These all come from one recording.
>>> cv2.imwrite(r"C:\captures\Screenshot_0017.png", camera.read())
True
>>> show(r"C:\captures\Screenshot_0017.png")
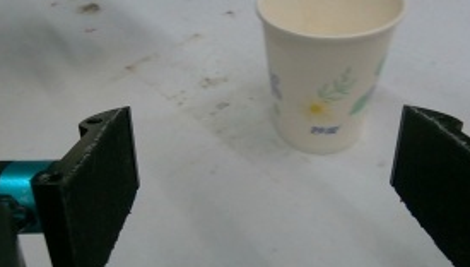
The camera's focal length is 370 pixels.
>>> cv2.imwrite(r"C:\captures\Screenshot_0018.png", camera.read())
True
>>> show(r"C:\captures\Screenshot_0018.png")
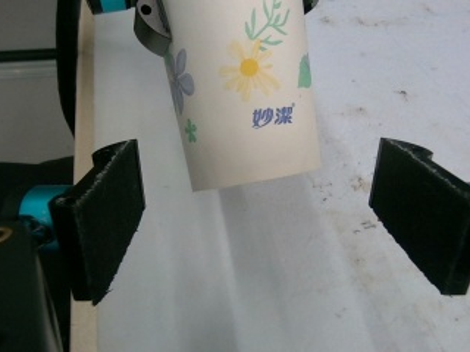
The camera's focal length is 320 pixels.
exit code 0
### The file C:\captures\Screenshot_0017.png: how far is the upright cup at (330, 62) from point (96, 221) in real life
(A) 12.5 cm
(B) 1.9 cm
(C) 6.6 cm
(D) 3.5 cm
A

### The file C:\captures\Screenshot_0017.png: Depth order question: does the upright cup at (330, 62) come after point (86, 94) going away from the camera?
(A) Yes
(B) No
B

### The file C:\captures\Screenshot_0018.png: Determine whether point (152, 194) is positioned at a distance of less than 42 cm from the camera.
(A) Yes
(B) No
A

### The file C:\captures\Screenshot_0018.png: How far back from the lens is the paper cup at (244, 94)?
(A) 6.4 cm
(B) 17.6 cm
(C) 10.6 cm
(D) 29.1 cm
C

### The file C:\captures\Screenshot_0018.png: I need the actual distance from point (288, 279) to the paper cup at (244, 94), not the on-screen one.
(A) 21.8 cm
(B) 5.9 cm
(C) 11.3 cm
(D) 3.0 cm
C

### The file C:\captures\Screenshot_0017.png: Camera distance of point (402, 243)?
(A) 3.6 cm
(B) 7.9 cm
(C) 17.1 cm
C

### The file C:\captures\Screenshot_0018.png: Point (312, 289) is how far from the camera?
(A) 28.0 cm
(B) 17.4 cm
B

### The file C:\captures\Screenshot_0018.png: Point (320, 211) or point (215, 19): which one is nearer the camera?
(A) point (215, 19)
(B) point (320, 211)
A

